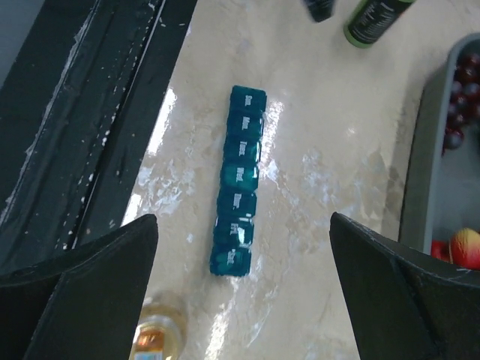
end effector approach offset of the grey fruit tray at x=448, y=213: 12.7 cm
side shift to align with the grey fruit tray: right 25.8 cm
